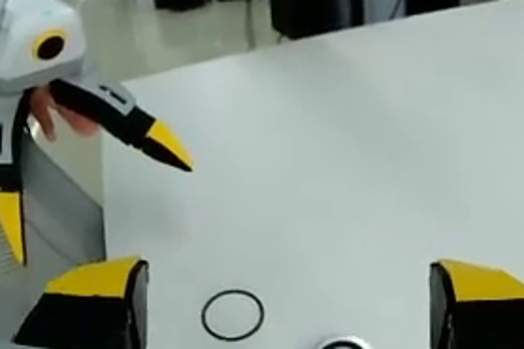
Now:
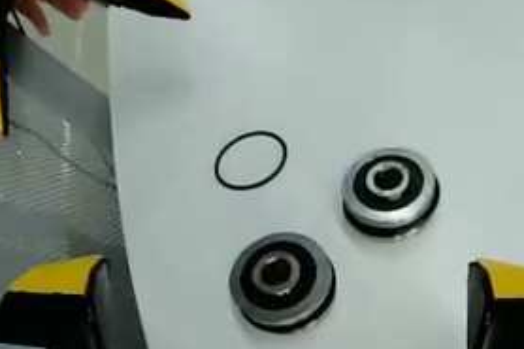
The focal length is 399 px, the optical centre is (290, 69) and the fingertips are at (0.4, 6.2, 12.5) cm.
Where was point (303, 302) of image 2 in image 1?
out of view
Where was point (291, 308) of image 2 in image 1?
out of view
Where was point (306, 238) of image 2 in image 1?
out of view
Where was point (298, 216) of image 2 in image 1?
out of view
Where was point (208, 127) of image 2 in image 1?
[198, 273]
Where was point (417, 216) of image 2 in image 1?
out of view
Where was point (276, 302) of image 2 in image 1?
out of view
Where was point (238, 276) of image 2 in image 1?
out of view
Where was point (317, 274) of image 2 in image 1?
out of view
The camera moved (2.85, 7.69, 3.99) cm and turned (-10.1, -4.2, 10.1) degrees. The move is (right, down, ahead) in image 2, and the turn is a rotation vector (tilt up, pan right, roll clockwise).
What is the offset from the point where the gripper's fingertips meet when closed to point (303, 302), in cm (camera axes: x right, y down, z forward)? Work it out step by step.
Same point in image 1: out of view, so can't triangulate
Depth by eye ≈ 13.2 cm
Right of the camera ≈ 0.5 cm
Down from the camera ≈ 8.8 cm
From the fingertips = (right, down, depth) - fingertips = (0.5, 8.8, 13.2) - (0.4, 6.2, 12.5) = (0.1, 2.6, 0.7) cm
Between the fingers? no
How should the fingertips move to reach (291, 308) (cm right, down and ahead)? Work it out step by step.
Same point in image 1: out of view, so can't triangulate
Depth by eye ≈ 13.1 cm
Right of the camera ≈ 0.0 cm
Down from the camera ≈ 9.0 cm
From the fingertips = (right, down, depth) - fingertips = (0.0, 9.0, 13.1) - (0.4, 6.2, 12.5) = (-0.4, 2.8, 0.6) cm
Between the fingers? no
